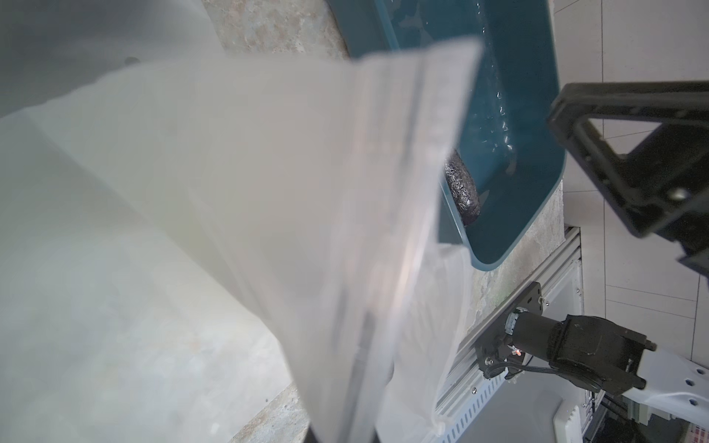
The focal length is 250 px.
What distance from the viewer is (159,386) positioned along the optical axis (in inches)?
7.12

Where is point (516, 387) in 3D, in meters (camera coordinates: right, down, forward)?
(0.331, 0.278, 0.474)

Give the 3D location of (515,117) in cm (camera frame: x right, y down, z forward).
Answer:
(24.3, -15.3, 35.2)

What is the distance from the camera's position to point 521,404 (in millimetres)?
490

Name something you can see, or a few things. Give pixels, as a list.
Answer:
- bag [307,191]

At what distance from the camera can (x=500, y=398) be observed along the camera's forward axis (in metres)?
0.445

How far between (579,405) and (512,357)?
446 mm

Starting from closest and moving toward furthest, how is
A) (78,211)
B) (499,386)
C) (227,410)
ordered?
(78,211)
(227,410)
(499,386)

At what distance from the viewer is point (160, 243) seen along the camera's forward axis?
0.173 m

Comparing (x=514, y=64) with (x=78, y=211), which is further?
(x=514, y=64)

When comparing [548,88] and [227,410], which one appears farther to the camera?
[548,88]

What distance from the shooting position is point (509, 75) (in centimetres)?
33.2

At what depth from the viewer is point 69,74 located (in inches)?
5.72

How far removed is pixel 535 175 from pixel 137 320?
46.2 centimetres

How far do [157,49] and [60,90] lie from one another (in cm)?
5.8

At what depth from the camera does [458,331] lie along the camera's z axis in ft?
1.182

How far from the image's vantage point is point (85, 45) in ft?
0.484

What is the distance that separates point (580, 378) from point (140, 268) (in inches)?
19.79
